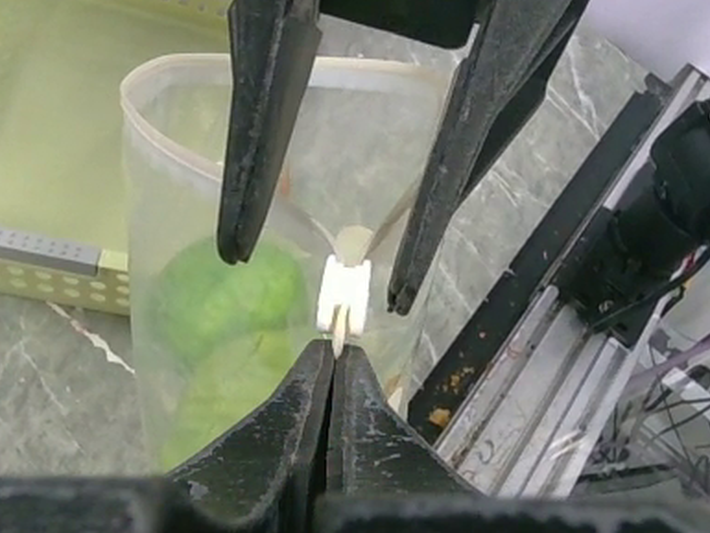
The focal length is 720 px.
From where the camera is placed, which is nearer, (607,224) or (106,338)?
(106,338)

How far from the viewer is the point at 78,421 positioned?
0.41 metres

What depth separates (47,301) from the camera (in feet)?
1.43

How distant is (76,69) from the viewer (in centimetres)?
53.0

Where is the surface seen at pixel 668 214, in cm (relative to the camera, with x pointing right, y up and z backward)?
(23.2, 3.8, -52.9)

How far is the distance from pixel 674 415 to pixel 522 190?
0.64 m

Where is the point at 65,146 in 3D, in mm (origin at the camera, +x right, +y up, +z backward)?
(-197, 82, -494)

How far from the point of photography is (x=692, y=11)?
0.75 metres

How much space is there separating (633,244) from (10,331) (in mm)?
446

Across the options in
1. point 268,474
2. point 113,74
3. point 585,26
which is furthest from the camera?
point 585,26

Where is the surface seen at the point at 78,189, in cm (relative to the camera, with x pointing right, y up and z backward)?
(-18.3, 5.1, -48.1)

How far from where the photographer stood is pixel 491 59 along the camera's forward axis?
13.0 cm

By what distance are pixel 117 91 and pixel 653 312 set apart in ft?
1.46

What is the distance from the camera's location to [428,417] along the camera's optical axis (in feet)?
1.60

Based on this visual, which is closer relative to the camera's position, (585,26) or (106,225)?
(106,225)

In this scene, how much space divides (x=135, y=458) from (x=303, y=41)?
0.32 m

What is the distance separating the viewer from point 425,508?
1.32 inches

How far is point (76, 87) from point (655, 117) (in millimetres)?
541

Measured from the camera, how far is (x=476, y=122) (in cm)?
13.2

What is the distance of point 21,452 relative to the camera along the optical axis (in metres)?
0.39

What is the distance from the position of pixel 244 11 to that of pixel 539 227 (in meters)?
0.49

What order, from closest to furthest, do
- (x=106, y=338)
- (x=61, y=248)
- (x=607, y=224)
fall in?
(x=61, y=248), (x=106, y=338), (x=607, y=224)

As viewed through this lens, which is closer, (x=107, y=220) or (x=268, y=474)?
(x=268, y=474)
